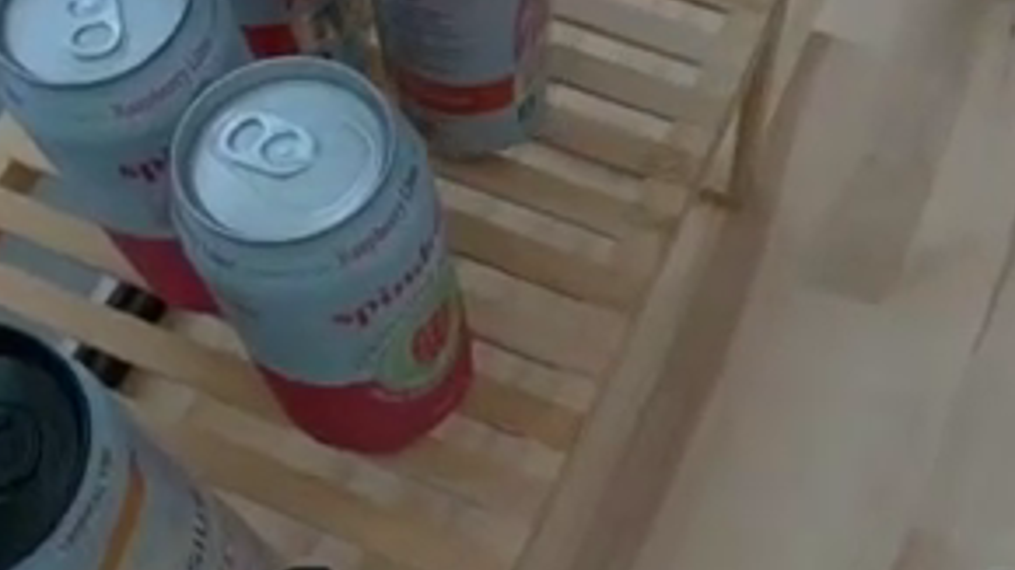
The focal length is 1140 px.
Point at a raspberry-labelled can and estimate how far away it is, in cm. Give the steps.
Location: (299, 155)
Endpoints: (220, 310), (439, 200)
Size in the image = √((439 − 220)² + (310 − 200)²) = 245 px
True size ≈ 6.1 cm
Depth = focal length × true size / size in the image = 1140 × 6.1 / 245 = 28.4 cm
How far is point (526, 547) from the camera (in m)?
0.365
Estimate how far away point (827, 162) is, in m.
0.599
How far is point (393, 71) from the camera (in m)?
0.373
